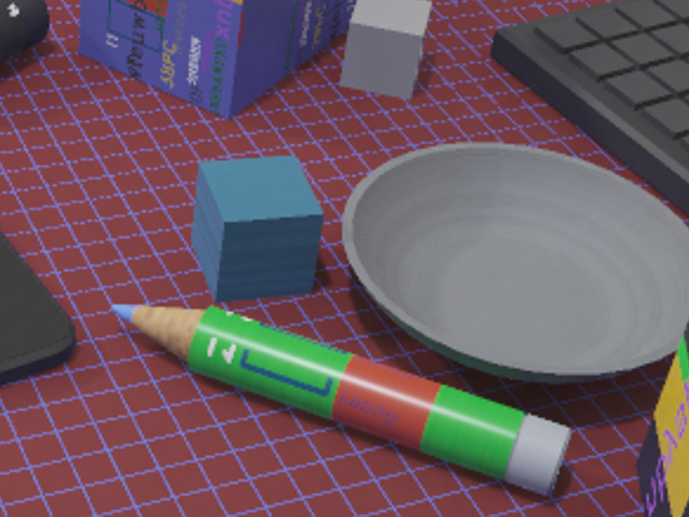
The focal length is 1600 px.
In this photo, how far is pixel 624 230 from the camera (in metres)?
0.492

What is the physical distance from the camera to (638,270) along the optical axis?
484mm

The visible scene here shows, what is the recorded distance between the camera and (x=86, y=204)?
487 mm

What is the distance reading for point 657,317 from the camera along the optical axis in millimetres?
465

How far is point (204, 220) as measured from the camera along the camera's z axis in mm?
462

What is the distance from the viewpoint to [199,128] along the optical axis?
52.8cm
